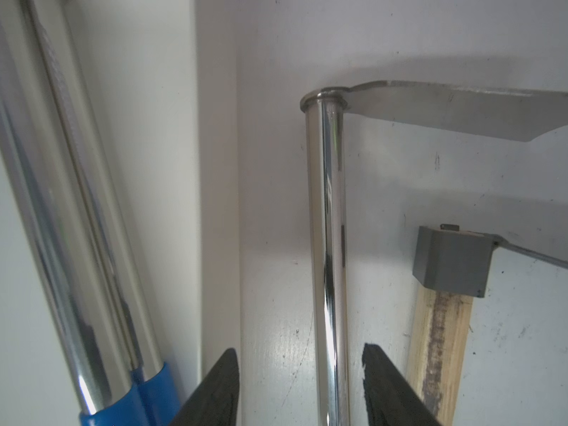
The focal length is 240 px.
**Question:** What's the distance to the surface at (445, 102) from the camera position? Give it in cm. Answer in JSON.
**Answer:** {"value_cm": 14.1}

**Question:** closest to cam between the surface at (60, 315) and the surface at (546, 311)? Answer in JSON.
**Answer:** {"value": "surface at (60, 315)"}

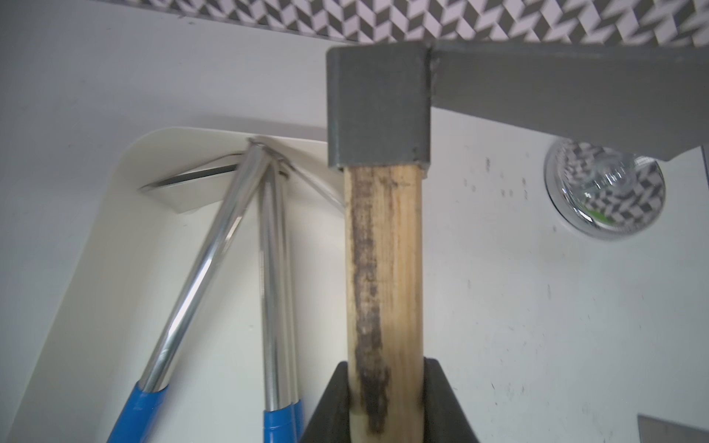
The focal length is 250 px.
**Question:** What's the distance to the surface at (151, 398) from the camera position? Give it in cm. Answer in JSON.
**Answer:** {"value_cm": 23.9}

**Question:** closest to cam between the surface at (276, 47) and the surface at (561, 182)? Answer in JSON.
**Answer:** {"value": "surface at (561, 182)"}

